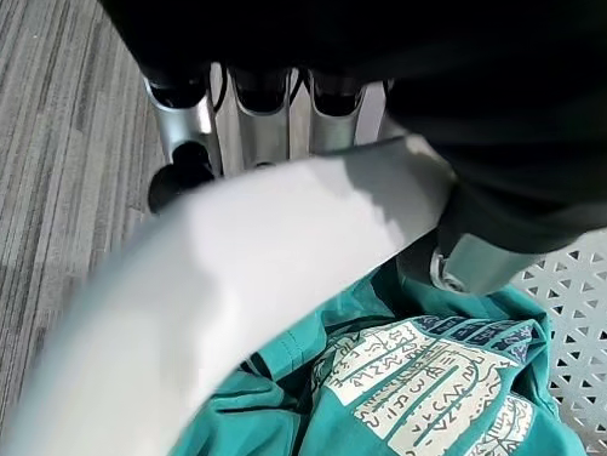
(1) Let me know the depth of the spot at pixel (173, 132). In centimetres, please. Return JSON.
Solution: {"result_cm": 11.3}
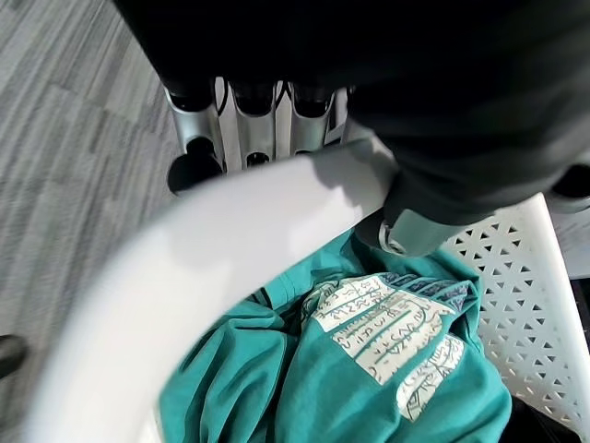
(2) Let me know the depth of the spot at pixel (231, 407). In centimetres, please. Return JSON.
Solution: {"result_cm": 14.2}
